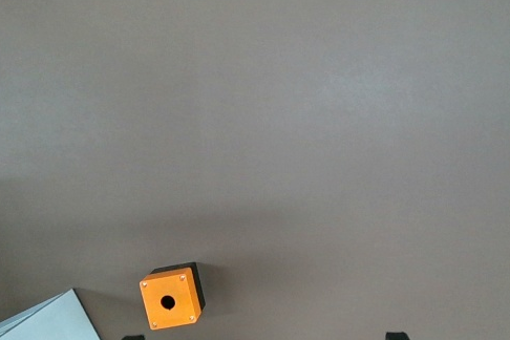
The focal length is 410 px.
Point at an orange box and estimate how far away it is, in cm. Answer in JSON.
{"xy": [172, 295], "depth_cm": 59.6}
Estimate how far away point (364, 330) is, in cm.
66.5
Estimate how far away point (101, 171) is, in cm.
63.8
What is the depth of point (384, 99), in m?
0.616
